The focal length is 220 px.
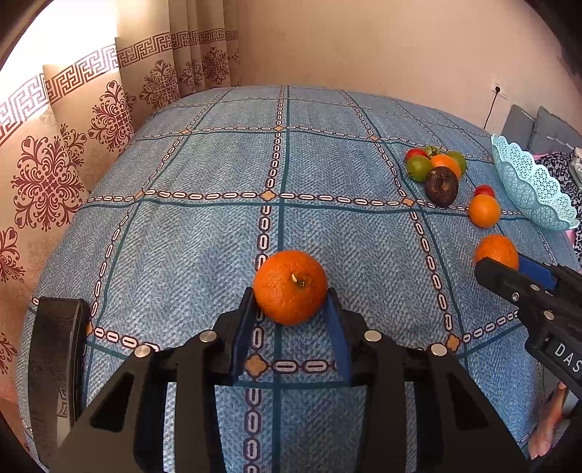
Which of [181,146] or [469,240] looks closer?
[469,240]

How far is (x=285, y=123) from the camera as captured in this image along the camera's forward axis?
0.267 m

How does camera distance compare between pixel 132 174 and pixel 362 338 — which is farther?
pixel 132 174

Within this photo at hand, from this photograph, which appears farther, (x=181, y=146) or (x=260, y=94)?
(x=260, y=94)

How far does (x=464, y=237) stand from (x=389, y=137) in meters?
0.176

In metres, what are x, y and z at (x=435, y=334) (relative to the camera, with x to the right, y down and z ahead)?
(0.098, 0.063, 0.115)

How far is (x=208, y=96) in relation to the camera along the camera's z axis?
377mm

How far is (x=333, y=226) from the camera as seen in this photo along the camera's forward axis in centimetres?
16.3

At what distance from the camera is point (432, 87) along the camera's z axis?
82.0cm

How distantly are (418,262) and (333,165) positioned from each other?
12.3 centimetres

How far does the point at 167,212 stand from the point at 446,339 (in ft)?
0.756

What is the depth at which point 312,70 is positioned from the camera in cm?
86.8

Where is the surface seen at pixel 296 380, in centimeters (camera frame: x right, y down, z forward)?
(0.4, 7.4, 9.9)

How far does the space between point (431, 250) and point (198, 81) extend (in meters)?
0.712

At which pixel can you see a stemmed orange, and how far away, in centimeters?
[290,287], 10.3 centimeters

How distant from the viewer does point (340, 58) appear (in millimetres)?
802

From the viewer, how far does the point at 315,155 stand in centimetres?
22.2

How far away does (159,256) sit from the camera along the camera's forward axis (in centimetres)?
14.1
